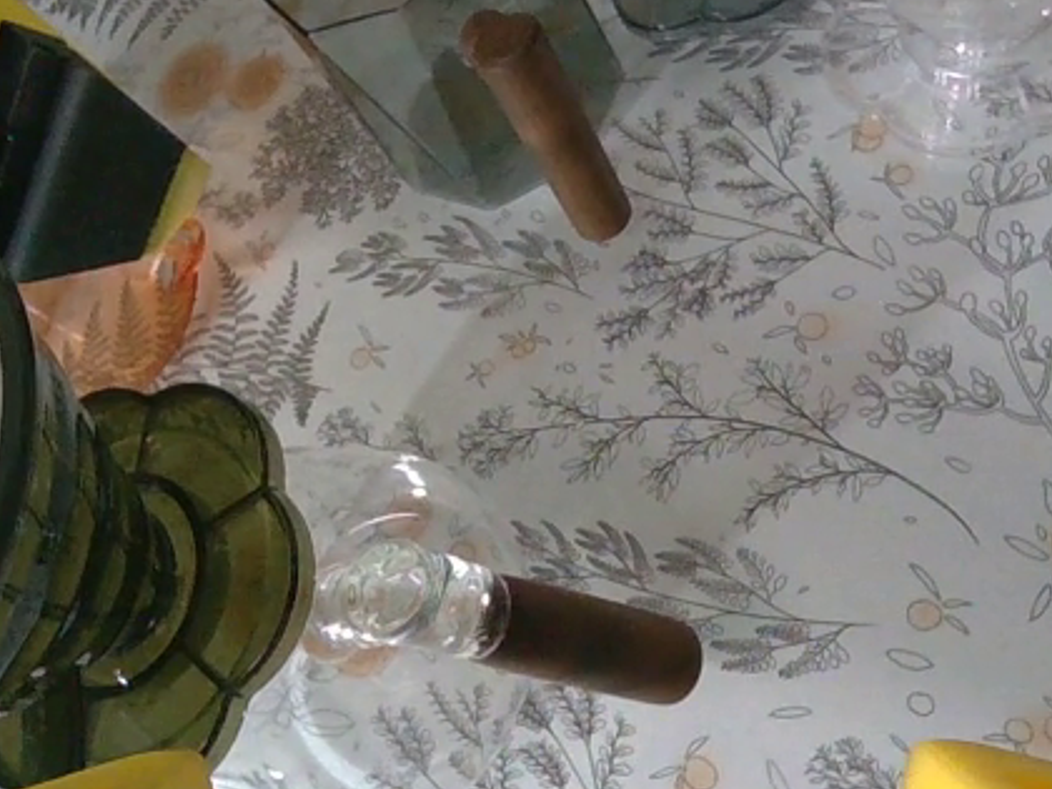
If a robot that mixes up left and right were told to grab the one on the left in this view, which of the dark green dripper or the brown handle would it grab?
A) the brown handle B) the dark green dripper
A) the brown handle
To grab the dark green dripper, should the gripper move toward the left or right side of the image?
A) right B) left
B) left
